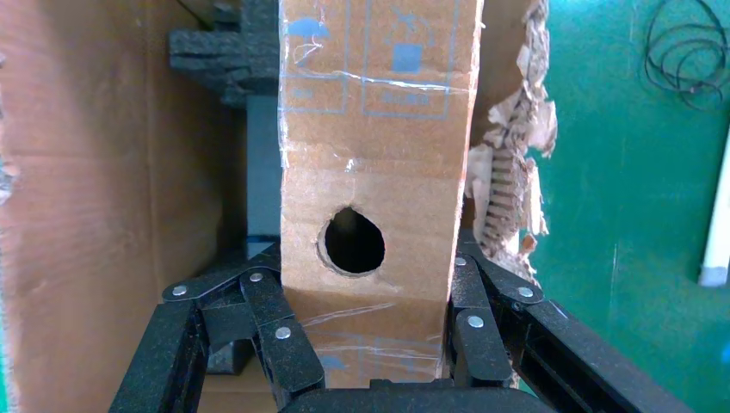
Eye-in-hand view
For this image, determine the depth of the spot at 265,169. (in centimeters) 44.7 cm.
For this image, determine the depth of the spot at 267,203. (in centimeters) 45.4 cm.
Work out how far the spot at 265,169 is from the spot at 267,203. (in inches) 1.6 in.
